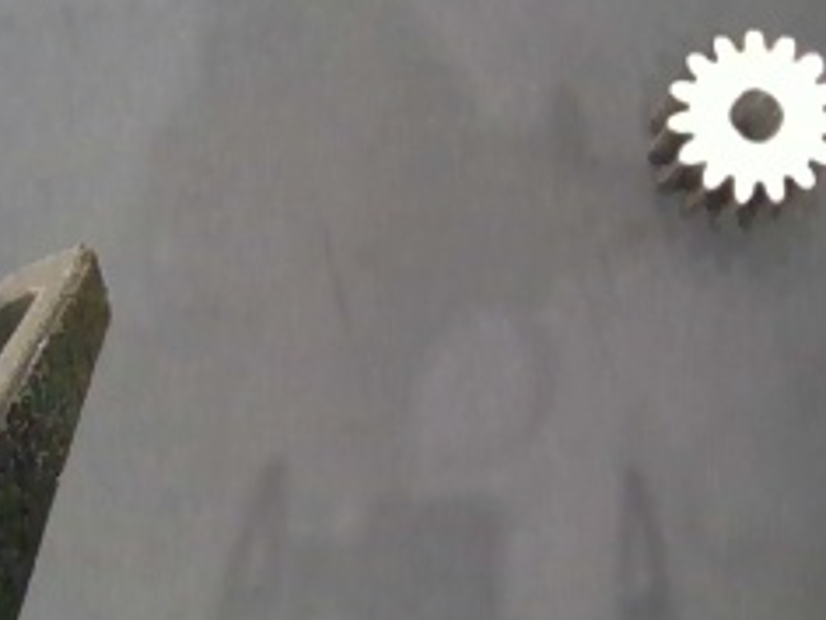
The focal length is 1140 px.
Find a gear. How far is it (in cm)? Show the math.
Pixel: (743, 145)
Opposite edges: (731, 204), (771, 45)
Span in the image = sqrt((771 - 731)^2 + (204 - 45)^2) = 164 px
Actual span ≈ 4.7 cm
Distance from the camera = focal length * actual span / span in the image = 1140 * 4.7 / 164 = 32.7 cm
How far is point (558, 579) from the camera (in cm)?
33.5
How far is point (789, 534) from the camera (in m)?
0.339
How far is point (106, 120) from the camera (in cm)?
34.5
